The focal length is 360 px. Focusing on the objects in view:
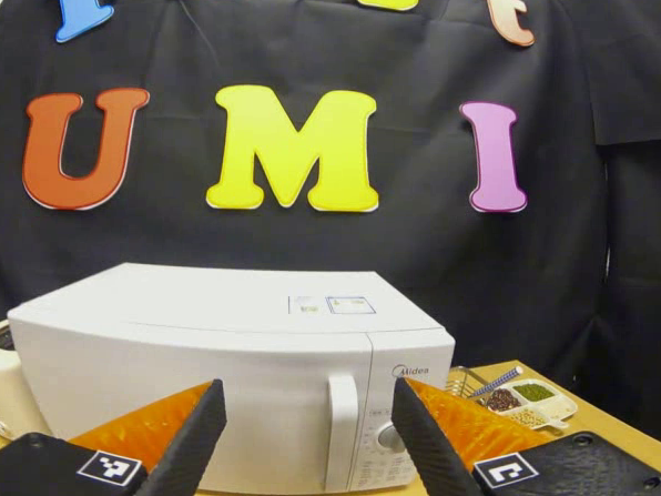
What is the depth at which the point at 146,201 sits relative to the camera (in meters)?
0.614

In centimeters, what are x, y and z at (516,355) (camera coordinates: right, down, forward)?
(47.5, 31.6, 78.0)

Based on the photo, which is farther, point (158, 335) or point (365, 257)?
point (365, 257)

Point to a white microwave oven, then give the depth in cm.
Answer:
[235,370], 23.8 cm

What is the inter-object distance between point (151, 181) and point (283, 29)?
473 millimetres

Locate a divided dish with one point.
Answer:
(529, 401)

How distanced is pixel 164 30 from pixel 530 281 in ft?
3.567

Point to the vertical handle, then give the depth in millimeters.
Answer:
[341, 431], 245 millimeters

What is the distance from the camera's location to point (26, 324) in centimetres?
20.8

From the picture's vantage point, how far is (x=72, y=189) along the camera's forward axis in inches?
22.25

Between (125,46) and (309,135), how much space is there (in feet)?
1.619

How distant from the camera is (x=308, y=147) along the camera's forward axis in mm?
671

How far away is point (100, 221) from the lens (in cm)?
59.0

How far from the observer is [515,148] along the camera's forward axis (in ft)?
2.412

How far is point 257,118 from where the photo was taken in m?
0.648

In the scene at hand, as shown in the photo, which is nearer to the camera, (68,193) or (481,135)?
(68,193)

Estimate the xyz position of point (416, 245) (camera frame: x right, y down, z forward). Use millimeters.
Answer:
(178, -4, 716)

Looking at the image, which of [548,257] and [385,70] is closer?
[385,70]

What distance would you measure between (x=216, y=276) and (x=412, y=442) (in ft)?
1.247

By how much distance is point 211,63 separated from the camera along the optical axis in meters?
0.617
